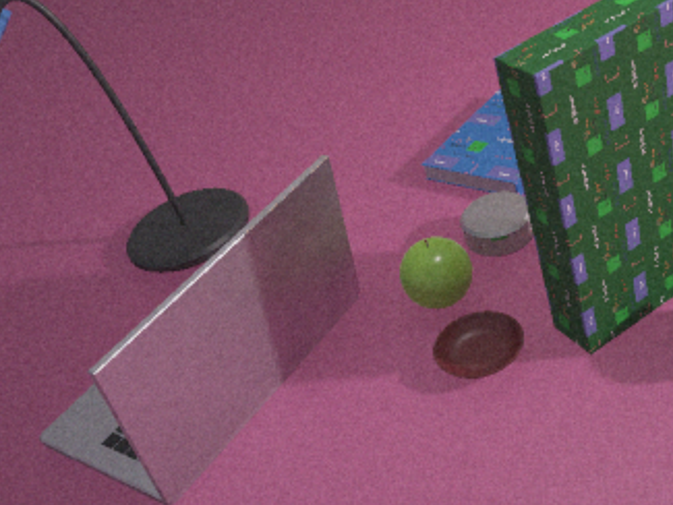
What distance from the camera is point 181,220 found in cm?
124.9

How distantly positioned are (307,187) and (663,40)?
360 millimetres

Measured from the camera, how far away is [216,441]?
910 millimetres

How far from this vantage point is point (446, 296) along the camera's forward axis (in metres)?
0.949

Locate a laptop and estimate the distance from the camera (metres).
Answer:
(216, 346), 0.866 metres

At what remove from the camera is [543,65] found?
0.700 metres

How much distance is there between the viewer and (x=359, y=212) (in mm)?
1184

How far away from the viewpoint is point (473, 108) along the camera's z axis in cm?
130.4

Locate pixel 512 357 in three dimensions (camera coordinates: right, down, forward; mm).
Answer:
(171, 102, 881)

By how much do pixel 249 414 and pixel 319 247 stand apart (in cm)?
18.3

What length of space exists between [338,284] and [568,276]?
0.276 metres

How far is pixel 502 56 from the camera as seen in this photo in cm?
73.1

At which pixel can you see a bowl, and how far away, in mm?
(479, 344), 919 mm

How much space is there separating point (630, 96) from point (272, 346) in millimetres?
428

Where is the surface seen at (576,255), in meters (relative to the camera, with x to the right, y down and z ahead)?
(0.213, 0.002, 0.795)

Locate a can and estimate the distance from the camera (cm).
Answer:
(495,224), 101.5 cm

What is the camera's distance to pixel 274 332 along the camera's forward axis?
3.057ft
